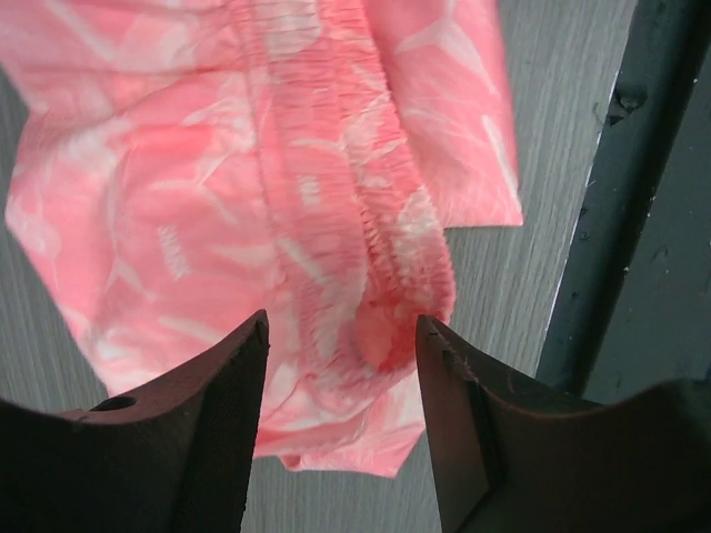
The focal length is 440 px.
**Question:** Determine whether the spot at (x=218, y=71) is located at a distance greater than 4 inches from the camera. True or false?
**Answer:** true

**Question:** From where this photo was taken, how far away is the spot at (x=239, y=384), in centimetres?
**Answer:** 10.7 centimetres

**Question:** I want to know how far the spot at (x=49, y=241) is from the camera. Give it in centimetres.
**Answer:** 20.9 centimetres

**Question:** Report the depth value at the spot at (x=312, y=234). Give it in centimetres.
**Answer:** 19.7 centimetres

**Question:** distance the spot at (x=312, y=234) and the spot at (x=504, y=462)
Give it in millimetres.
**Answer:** 143 millimetres

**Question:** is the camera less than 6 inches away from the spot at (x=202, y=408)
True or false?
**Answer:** true

